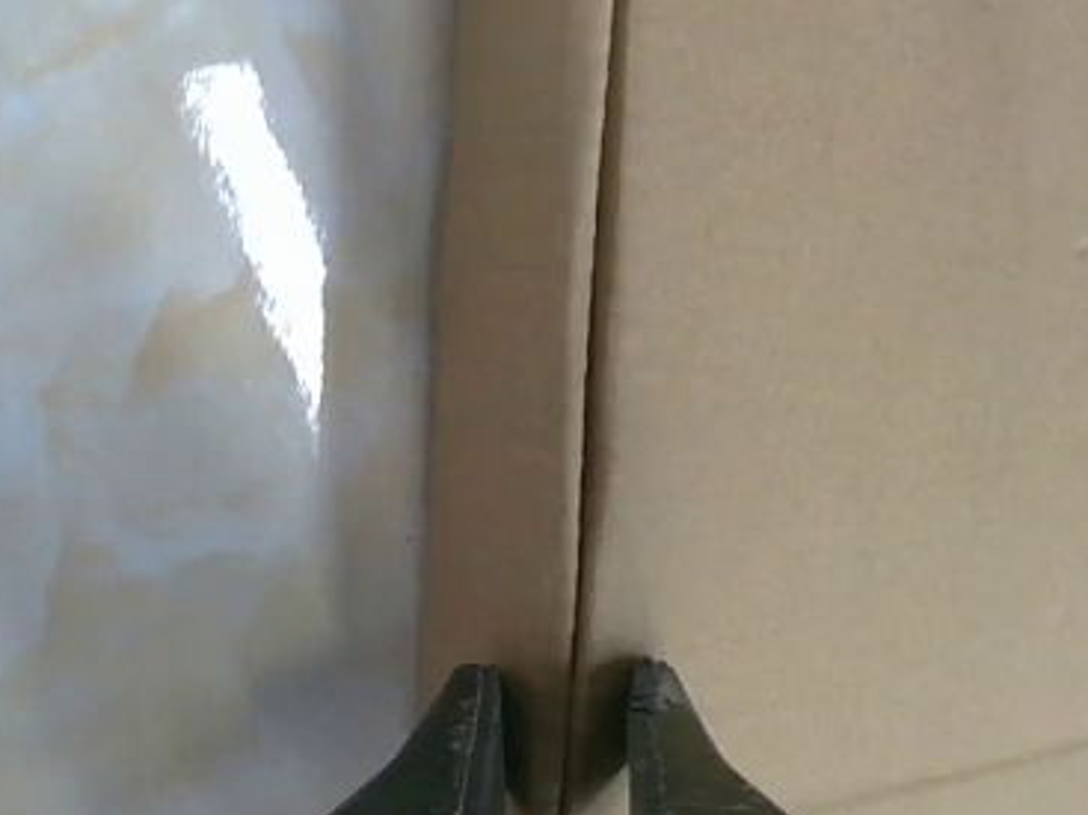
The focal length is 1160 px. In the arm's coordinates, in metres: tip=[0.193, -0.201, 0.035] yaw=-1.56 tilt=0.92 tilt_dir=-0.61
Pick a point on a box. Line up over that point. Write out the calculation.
Box: at (887, 256)
Spot straight below the gripper: (570, 696)
Error right in the image ≈ 0.051 m
Error up in the image ≈ 0.057 m
Image right, in the arm's axes = (cos(yaw), sin(yaw)) = (cos(-1.56), sin(-1.56)) = (0.011, -1.000)
Image up, in the arm's axes = (-sin(yaw), cos(yaw)) = (1.000, 0.011)
Move = error right × image right + error up × image up = 0.051 × (0.011, -1.000) + 0.057 × (1.000, 0.011) = (0.058, -0.050) m
Goal = tip + move = (0.193, -0.201) + (0.058, -0.050) = (0.251, -0.251) m
Distance to move = √(0.058² + (-0.050)²) = 0.077 m
Lined up before the move (within 0.02 m)? 0.077 ≥ 0.02, so no
